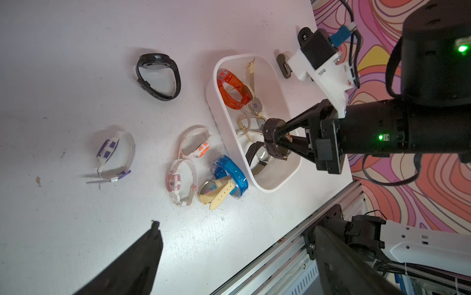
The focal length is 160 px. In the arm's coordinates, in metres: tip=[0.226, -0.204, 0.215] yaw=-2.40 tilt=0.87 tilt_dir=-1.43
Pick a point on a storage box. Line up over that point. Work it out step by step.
Storage box: pixel (270, 184)
Where the gripper would land: (164, 203)
Offset right in the image: about 0.193 m
Offset up in the image: about 0.026 m
Image right, in the arm's axes = (cos(yaw), sin(yaw)) = (cos(-2.40), sin(-2.40)) = (-0.737, -0.675)
Image up, in the arm's axes = (-sin(yaw), cos(yaw)) = (0.675, -0.737)
Move = offset right * image right + offset up * image up = 0.193 * (-0.737, -0.675) + 0.026 * (0.675, -0.737) = (-0.125, -0.149) m
Goal = tip + move = (0.226, -0.204) + (-0.125, -0.149) = (0.101, -0.353) m
Distance to move = sqrt((-0.125)^2 + (-0.149)^2) = 0.194 m
Lined up to begin with (within 0.02 m)? 0.194 >= 0.02, so no
